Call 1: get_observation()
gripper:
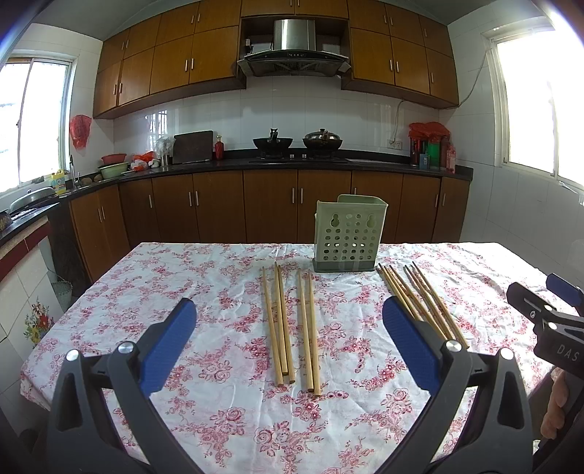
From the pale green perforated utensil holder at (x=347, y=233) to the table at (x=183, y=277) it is 32.8 cm.
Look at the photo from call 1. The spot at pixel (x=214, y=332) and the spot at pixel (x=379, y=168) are 152.3 cm apart.
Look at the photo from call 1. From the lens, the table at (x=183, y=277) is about 40.2 cm away.
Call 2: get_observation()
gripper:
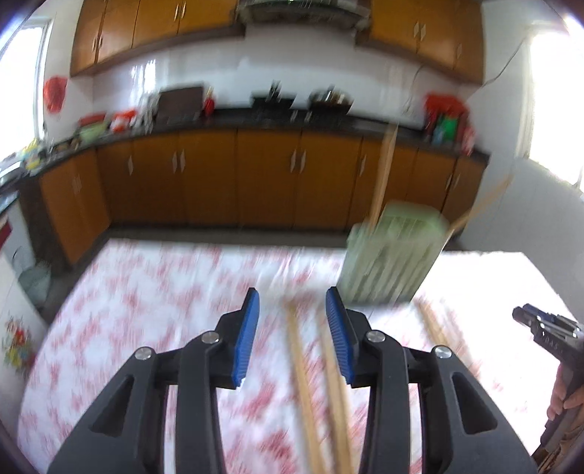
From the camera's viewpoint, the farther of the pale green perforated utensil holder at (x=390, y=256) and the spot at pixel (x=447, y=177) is the spot at pixel (x=447, y=177).
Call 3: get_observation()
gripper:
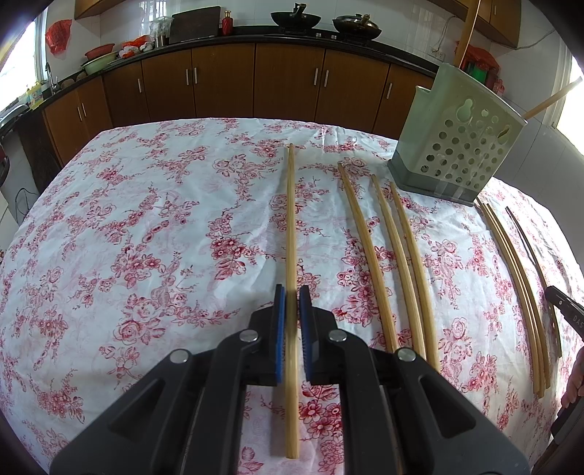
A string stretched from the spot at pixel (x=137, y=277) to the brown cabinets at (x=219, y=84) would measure 132.5 cm.
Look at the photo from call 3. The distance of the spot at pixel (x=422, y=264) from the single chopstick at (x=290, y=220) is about 10.6 cm.
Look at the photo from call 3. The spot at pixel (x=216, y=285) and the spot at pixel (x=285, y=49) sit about 127.1 cm from each other.
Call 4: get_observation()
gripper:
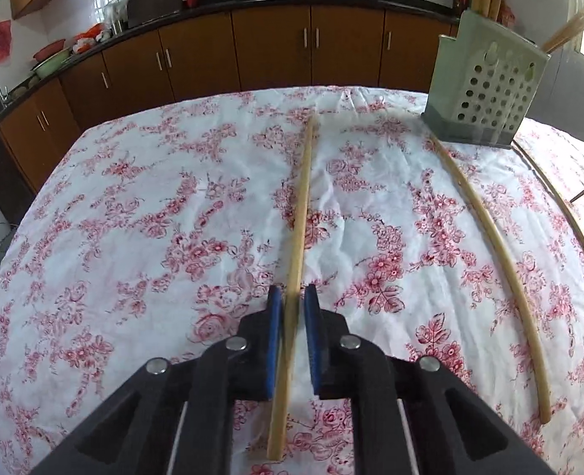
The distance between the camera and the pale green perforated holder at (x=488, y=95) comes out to 17.3 cm.
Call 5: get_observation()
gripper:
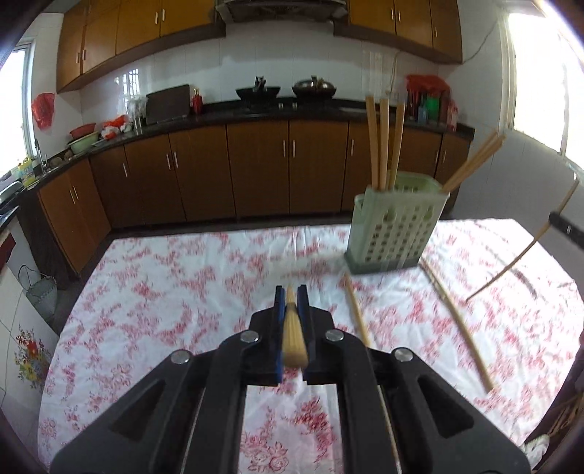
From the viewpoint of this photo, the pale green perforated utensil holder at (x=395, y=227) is 27.8 cm away.
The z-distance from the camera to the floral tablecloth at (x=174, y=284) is 30.3 cm.
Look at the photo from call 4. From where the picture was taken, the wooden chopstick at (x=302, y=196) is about 17.0 cm away.
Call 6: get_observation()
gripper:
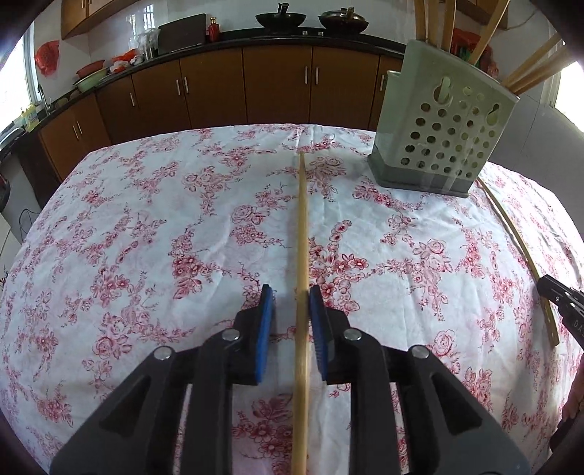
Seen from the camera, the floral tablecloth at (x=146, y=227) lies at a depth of 16.1 cm.
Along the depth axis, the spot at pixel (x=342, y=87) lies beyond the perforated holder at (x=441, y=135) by 88.3 cm.
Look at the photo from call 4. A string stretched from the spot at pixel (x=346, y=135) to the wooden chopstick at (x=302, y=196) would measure 9.3 cm.
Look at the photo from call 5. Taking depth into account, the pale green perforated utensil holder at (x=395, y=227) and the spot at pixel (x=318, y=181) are 122.9 cm apart.
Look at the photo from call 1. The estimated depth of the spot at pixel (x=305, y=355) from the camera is 24.6 cm.
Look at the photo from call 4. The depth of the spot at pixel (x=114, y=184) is 19.4 cm.
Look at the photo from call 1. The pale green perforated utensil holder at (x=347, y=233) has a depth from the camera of 40.4 cm.
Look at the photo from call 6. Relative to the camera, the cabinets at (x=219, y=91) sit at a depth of 104.7 cm.
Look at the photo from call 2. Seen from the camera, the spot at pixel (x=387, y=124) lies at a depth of 168.6 cm.
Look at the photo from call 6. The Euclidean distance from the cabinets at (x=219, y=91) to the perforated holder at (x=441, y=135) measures 129.2 cm.
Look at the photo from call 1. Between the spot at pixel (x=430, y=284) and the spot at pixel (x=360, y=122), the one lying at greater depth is the spot at pixel (x=360, y=122).
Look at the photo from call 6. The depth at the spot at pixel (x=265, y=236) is 15.8 cm.
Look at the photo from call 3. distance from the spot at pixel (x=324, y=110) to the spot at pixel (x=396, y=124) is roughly 47.4 cm
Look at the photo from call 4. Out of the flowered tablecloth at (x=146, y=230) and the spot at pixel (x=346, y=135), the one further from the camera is the spot at pixel (x=346, y=135).
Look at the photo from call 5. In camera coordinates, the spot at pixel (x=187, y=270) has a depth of 33.1 cm.
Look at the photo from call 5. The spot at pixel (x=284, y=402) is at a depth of 18.0 cm.
